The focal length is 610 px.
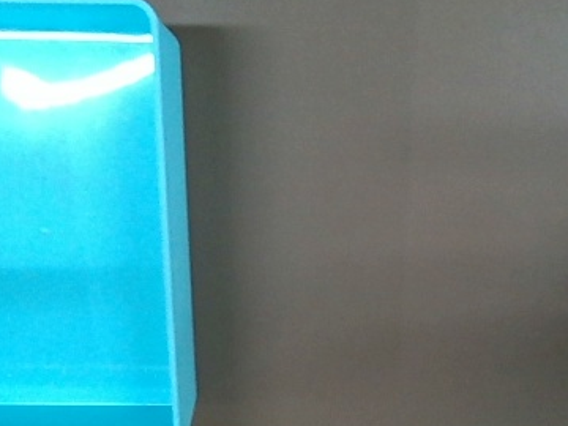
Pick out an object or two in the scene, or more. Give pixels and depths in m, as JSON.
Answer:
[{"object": "blue container", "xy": [27, 283], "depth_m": 0.509}]

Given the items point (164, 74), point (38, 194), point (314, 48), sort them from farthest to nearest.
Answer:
point (38, 194)
point (314, 48)
point (164, 74)

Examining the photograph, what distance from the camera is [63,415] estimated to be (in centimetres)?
51.1

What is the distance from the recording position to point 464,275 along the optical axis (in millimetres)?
489

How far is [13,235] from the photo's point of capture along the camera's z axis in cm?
50.2

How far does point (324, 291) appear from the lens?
0.497 m

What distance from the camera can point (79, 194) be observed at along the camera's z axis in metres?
0.493

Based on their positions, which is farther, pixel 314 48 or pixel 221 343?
pixel 221 343

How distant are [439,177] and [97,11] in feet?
0.866

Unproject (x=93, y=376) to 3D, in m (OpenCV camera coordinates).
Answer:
(-0.160, 0.138, 0.522)

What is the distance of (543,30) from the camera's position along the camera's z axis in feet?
1.483

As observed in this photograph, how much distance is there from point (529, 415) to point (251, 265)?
278 mm

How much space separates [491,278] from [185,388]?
258mm

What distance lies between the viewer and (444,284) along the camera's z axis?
0.491 meters

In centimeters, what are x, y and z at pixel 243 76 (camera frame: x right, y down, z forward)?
(-2.9, -10.0, 47.1)

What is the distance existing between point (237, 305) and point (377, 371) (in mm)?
132

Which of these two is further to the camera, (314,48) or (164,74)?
(314,48)

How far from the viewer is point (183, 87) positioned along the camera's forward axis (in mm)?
475
